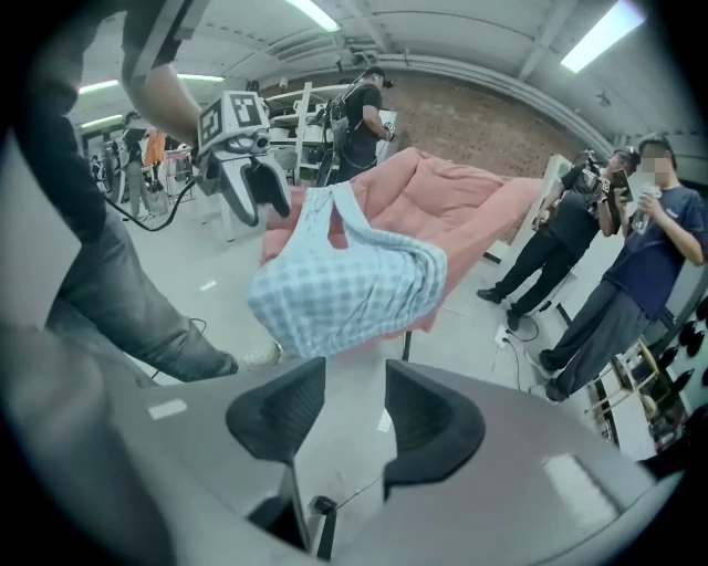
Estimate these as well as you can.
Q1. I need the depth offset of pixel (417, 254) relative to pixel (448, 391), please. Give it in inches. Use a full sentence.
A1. With pixel (448, 391) set to zero depth, pixel (417, 254) sits at 8.5 in.

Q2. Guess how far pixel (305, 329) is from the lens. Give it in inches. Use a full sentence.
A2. From the lens, pixel (305, 329) is about 8.6 in away.

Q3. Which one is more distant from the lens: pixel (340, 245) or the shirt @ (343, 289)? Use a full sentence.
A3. Looking at pixel (340, 245) and the shirt @ (343, 289), the one further back is pixel (340, 245).

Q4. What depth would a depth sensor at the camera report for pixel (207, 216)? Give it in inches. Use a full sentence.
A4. The scene depth at pixel (207, 216) is 64.6 in.

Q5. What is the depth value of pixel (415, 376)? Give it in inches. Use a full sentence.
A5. From the lens, pixel (415, 376) is about 3.1 in away.

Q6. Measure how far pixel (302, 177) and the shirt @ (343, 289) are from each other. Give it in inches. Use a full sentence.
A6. In the real scene, pixel (302, 177) and the shirt @ (343, 289) are separated by 125.5 in, point to point.

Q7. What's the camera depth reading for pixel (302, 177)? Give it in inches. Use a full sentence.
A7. The estimated depth of pixel (302, 177) from the camera is 104.7 in.

